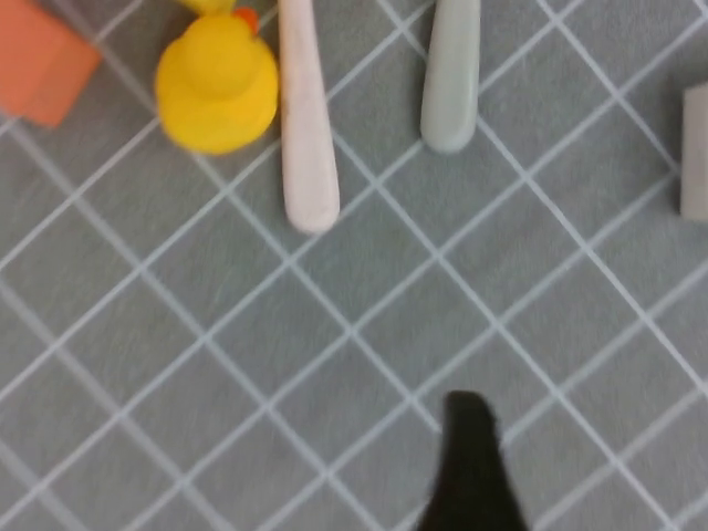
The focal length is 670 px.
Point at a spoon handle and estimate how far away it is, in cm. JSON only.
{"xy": [306, 123], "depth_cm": 28.5}
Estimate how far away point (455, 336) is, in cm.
30.2
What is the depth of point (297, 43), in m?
0.279
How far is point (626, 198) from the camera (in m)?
0.294
